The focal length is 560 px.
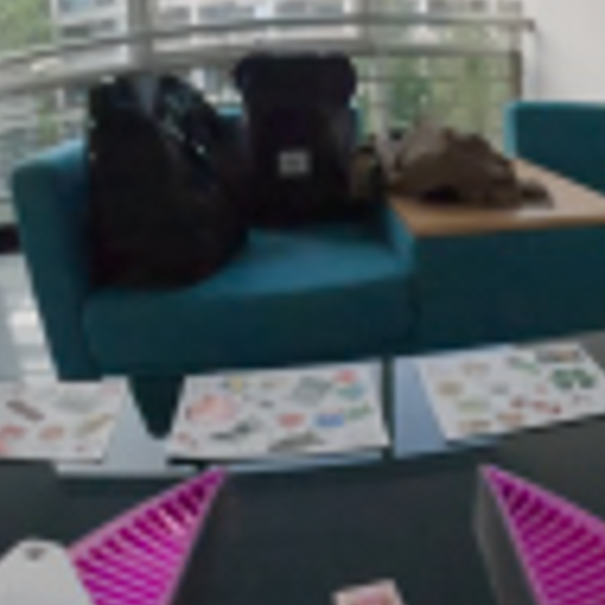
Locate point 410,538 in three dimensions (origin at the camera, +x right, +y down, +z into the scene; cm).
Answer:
(7.9, 18.1, 39.3)

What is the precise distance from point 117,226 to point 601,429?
2.635ft

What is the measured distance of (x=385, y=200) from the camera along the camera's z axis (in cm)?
113.2

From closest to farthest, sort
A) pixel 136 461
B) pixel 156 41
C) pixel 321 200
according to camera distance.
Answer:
1. pixel 136 461
2. pixel 321 200
3. pixel 156 41

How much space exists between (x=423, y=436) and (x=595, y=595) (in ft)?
1.41

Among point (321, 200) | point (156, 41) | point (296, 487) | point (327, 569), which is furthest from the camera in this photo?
point (156, 41)

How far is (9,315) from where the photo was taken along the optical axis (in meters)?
2.04

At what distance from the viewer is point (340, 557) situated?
1.256 feet

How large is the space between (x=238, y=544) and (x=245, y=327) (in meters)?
0.56

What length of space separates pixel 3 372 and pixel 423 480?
62.58 inches

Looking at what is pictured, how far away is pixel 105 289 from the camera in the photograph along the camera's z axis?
98.8 centimetres

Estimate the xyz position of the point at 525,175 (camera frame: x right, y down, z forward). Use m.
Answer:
(0.544, -0.308, 1.264)

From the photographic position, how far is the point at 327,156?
1262 mm

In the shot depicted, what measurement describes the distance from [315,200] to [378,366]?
0.72m

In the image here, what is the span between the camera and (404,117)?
9.089 ft

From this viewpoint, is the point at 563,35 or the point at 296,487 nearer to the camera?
the point at 296,487

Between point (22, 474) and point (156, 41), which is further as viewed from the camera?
point (156, 41)

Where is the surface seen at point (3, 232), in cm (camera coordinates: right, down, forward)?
(-172.4, -36.7, 284.6)

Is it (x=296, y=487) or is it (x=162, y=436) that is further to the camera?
(x=162, y=436)

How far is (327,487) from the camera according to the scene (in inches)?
18.00

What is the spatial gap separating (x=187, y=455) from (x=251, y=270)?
569 millimetres

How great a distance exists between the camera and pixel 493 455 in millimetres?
469

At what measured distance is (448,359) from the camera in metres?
0.63
